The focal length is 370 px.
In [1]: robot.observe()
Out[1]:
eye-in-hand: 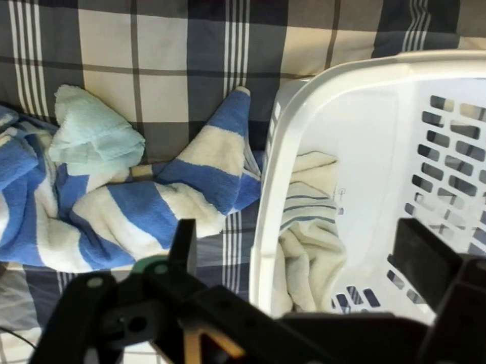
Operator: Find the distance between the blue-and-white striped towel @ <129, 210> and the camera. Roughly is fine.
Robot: 59 cm
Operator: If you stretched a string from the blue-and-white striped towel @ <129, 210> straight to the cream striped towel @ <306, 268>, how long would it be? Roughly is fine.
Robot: 31 cm
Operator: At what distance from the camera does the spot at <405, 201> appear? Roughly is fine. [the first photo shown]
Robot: 76 cm
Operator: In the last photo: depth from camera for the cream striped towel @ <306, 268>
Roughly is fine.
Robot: 63 cm
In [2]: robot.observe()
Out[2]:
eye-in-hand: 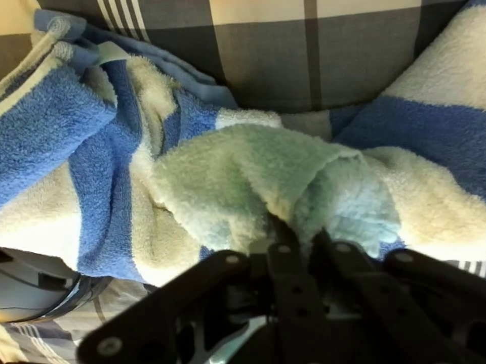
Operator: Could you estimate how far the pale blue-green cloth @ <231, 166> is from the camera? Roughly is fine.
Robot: 17 cm
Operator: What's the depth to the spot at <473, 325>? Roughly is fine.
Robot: 10 cm
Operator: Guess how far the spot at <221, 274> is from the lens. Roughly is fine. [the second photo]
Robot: 11 cm
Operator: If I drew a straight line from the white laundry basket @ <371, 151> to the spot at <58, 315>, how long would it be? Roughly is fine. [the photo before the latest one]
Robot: 69 cm
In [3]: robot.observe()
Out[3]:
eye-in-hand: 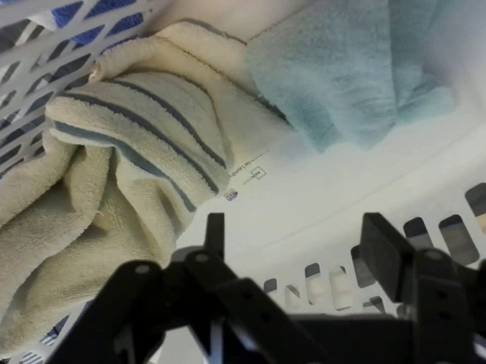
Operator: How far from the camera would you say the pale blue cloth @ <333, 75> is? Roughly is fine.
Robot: 26 cm
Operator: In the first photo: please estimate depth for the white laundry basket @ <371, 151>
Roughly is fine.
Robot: 71 cm
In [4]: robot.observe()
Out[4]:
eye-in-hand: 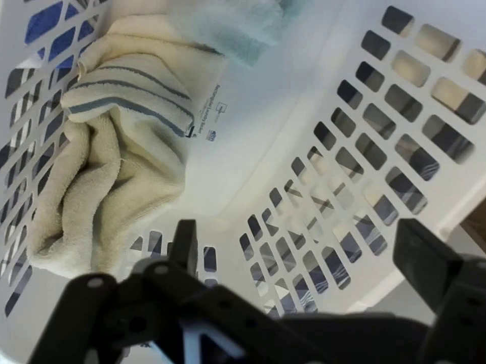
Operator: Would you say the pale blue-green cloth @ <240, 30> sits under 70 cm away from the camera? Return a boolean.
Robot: True
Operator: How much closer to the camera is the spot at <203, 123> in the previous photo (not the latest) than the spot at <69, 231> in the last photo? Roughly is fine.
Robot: 7 cm
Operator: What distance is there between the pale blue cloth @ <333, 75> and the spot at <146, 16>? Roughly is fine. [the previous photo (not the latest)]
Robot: 14 cm
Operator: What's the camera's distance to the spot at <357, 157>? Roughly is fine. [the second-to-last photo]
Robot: 35 cm
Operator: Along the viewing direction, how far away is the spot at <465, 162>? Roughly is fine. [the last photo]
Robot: 34 cm
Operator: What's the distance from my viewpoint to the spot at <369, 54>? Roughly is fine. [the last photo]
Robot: 43 cm
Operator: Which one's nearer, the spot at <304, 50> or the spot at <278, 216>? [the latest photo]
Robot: The spot at <304, 50>
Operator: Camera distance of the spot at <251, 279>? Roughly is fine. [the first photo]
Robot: 53 cm
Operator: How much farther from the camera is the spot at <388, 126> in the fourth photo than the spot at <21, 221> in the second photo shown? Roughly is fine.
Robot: 13 cm
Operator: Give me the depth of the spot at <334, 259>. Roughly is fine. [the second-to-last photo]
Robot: 40 cm
